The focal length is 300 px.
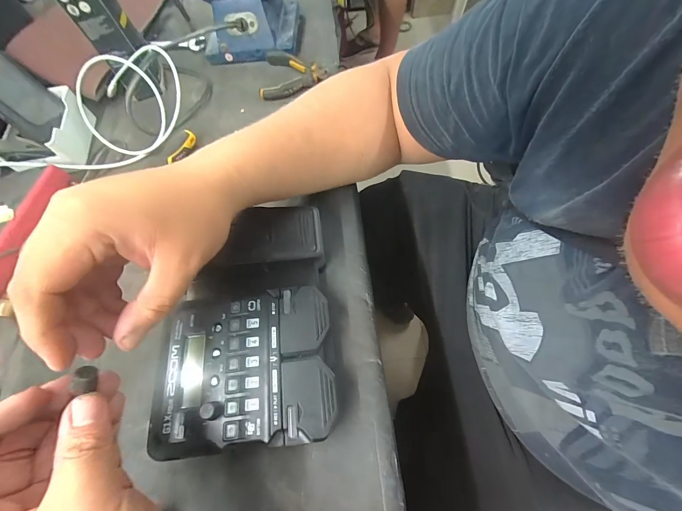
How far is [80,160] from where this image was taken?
0.40m

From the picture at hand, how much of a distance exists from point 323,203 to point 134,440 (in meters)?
0.29

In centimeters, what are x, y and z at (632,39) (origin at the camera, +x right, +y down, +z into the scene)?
(15.6, -11.6, 16.1)

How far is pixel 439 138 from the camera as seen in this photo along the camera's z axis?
0.30 metres

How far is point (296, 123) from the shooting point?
27.0 centimetres

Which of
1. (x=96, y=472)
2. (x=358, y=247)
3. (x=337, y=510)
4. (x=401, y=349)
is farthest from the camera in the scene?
(x=401, y=349)

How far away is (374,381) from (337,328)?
0.06 meters

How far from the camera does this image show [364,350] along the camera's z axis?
280 mm

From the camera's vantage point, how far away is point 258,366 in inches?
9.86

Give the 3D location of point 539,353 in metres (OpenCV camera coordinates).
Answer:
(0.182, 0.089, 0.275)

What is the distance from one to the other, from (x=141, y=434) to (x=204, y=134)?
378 mm

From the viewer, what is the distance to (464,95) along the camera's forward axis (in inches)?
10.15

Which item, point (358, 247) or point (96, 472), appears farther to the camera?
point (358, 247)

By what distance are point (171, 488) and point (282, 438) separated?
4.16 inches

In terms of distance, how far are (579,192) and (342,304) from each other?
8.21 inches

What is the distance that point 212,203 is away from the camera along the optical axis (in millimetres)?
202

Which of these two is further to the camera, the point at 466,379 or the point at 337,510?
the point at 466,379

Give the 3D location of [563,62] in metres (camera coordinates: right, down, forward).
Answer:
(0.137, -0.119, 0.185)

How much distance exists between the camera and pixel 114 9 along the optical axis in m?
0.37

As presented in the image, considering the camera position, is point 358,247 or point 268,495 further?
point 358,247

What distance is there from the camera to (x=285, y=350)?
0.25 metres

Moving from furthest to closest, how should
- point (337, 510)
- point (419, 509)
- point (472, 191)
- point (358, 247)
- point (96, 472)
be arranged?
point (472, 191) > point (419, 509) > point (358, 247) > point (337, 510) > point (96, 472)

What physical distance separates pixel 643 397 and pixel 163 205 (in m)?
0.31
